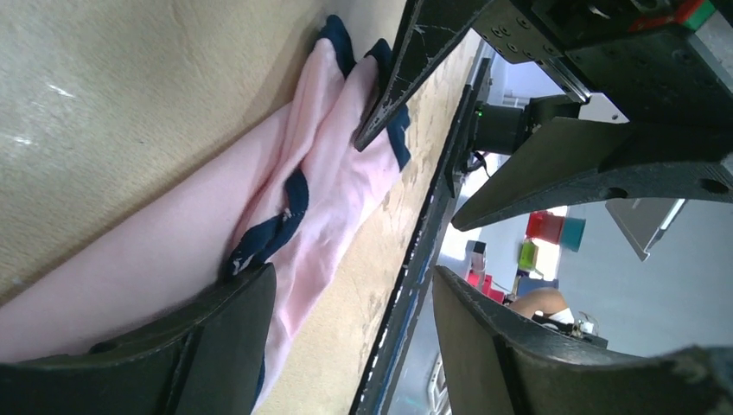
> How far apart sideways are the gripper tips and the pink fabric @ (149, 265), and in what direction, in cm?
5.9 left
